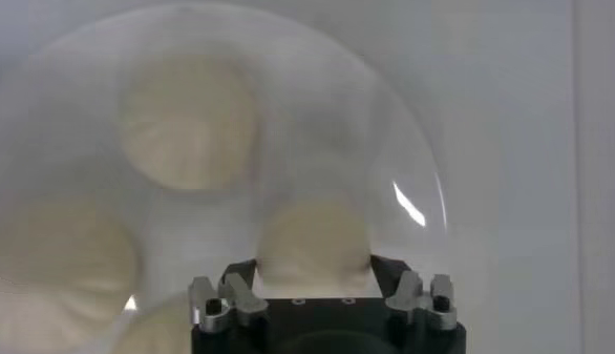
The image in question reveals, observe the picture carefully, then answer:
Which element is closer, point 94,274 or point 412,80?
point 94,274

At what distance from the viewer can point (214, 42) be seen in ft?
0.71

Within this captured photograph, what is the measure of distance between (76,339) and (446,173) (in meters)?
0.28

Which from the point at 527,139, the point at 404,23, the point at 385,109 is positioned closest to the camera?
the point at 385,109

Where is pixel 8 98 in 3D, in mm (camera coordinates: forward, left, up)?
(185, 162, 43)

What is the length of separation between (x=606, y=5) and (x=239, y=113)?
0.35m

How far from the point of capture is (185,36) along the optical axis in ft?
0.69

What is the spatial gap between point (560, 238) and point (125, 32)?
0.40 meters

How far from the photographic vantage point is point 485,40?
301mm

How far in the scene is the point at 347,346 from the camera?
0.13 metres

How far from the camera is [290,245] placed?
8.99 inches

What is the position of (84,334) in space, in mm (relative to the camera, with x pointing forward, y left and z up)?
(199, 132, -93)

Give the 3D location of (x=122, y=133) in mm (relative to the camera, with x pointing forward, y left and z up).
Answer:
(215, 116, 27)

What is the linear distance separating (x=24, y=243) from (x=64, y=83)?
9.4 centimetres

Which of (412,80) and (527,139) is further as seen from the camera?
(527,139)

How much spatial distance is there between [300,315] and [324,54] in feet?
0.54

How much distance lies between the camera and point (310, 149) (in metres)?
0.25

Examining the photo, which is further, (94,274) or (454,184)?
(454,184)

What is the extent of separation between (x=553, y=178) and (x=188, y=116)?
325 millimetres

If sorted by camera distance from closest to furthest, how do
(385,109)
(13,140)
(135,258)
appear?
(13,140), (135,258), (385,109)

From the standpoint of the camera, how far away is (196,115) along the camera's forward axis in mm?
229

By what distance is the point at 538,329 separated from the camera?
32.4cm

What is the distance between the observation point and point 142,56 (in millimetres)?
208
